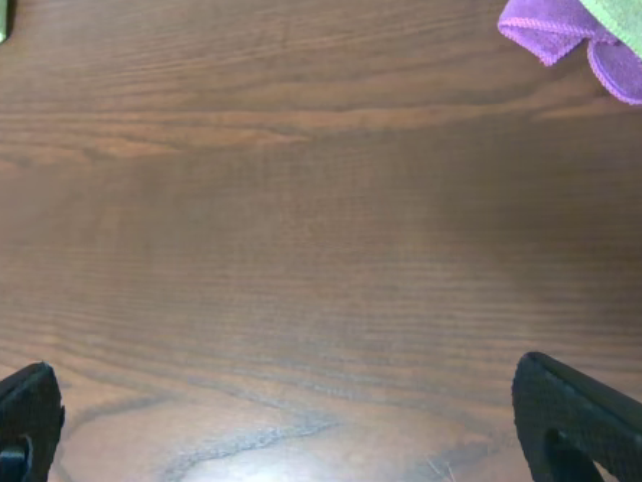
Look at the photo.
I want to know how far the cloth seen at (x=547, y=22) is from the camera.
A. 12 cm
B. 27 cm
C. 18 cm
B
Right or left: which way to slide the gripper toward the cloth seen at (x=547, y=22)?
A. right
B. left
A
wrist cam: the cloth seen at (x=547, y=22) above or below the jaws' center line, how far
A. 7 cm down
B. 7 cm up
B
